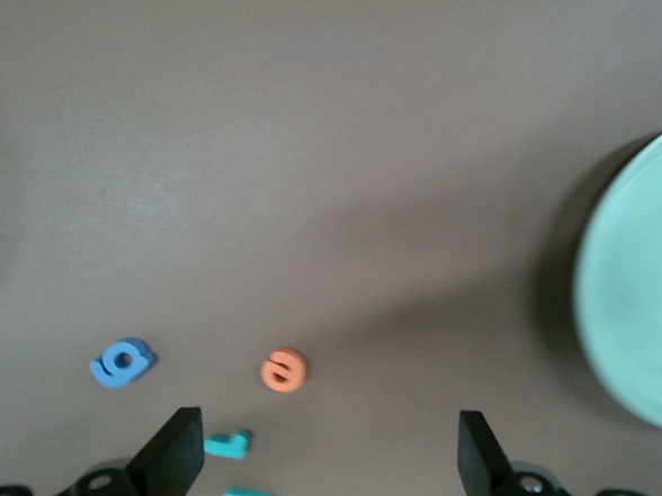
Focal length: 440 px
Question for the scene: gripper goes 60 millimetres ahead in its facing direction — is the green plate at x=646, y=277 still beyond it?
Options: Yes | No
Yes
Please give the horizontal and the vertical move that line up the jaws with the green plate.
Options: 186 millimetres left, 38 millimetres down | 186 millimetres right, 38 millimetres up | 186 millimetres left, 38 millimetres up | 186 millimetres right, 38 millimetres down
186 millimetres right, 38 millimetres up
